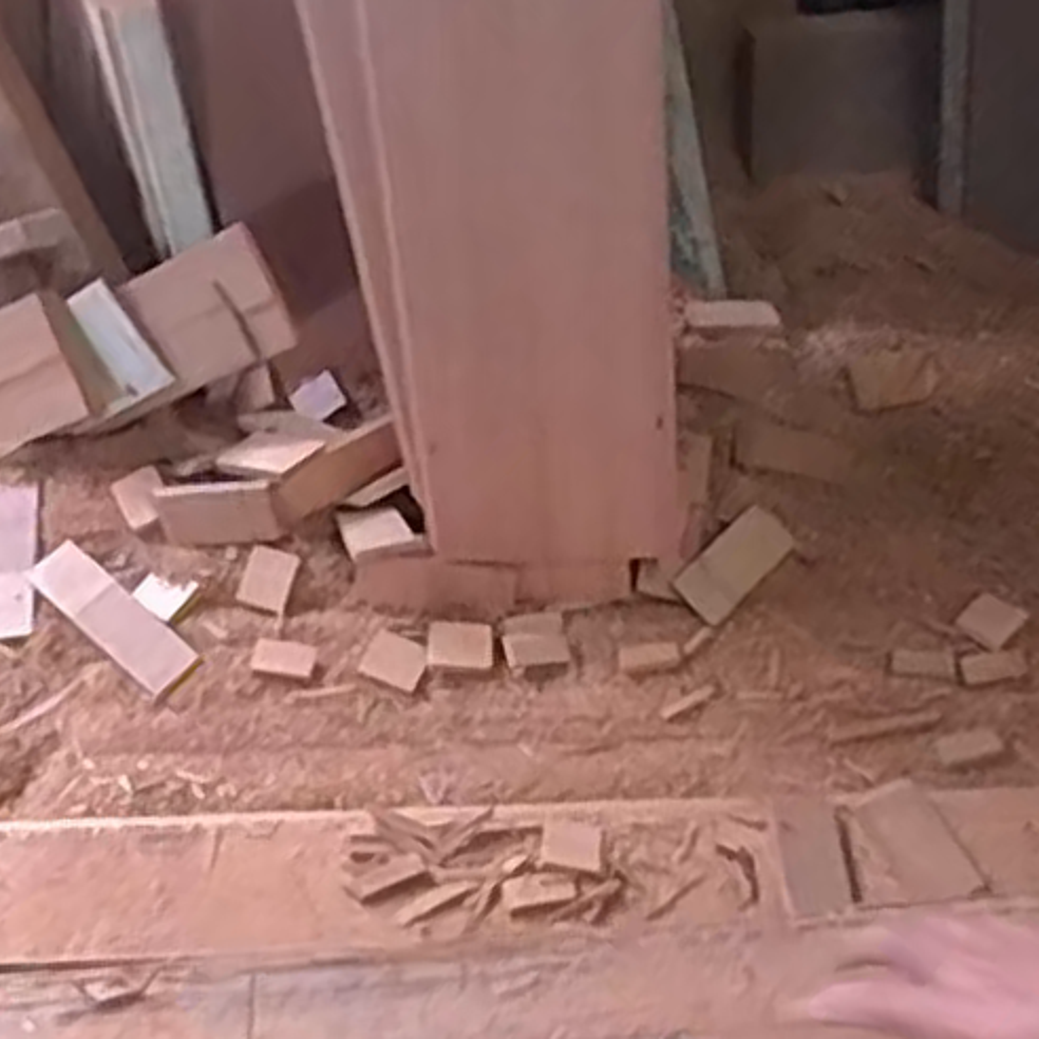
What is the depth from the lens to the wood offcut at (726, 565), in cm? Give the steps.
Edge pixels: (780, 519), (690, 609)
Real span across the view: about 10.2 cm
Apparent span = sqrt((780 - 690)^2 + (609 - 519)^2) = 127 px
Focal length: about 1340 px
Distance from the camera = focal length * real span / apparent span = 1340 * 10.2 / 127 = 107.6 cm
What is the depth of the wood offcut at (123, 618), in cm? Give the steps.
Edge pixels: (43, 557), (181, 679)
Real span across the view: about 14.7 cm
Apparent span = sqrt((181 - 43)^2 + (679 - 557)^2) = 184 px
Distance from the camera = focal length * real span / apparent span = 1340 * 14.7 / 184 = 107.1 cm
